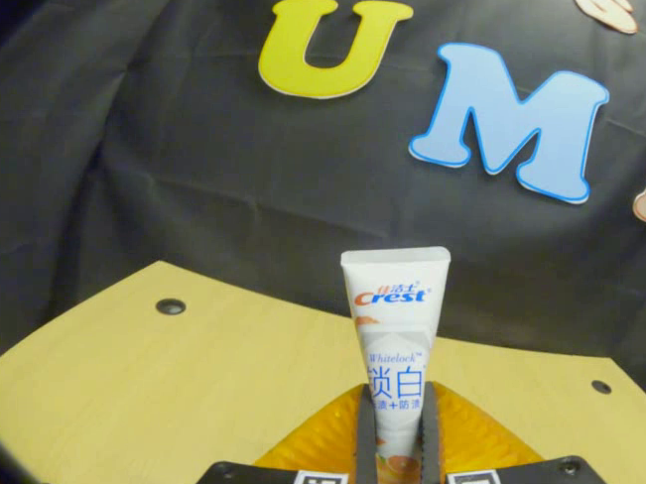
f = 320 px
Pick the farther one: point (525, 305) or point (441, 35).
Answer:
point (525, 305)
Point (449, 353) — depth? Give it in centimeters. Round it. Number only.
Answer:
56
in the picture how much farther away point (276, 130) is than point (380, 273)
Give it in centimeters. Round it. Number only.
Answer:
53
